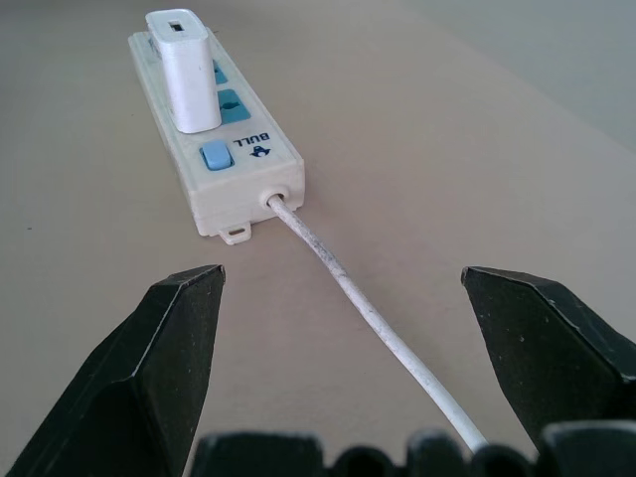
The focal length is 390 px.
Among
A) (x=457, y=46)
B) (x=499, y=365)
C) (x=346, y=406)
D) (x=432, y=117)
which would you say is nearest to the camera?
(x=499, y=365)

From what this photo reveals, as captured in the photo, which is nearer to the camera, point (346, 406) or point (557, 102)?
point (346, 406)

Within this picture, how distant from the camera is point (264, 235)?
219 mm

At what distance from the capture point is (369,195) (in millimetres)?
245

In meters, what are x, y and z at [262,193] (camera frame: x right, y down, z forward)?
(-0.025, -0.023, 0.199)

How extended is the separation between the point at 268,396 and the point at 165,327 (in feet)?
0.33

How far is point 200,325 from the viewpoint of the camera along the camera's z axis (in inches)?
3.28

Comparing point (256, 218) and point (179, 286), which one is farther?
point (256, 218)

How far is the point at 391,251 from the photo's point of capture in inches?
8.46

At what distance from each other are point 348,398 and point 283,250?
86mm

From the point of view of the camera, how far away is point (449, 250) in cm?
22.0

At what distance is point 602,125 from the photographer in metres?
0.33

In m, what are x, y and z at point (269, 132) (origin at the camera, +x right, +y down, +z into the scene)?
(-0.023, -0.057, 0.211)

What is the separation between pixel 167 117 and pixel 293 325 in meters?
0.13

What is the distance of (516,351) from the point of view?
0.08m

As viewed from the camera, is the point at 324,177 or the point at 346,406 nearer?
the point at 346,406

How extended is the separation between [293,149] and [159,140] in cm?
10.9

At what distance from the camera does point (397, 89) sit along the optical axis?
0.33 m

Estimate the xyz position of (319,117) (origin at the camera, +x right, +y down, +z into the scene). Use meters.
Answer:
(0.005, -0.090, 0.292)

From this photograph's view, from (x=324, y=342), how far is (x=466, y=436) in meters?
0.07

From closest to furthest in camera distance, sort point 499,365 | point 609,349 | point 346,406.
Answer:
point 609,349
point 499,365
point 346,406

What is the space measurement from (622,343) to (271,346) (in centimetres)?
13.2

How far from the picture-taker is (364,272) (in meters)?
0.20
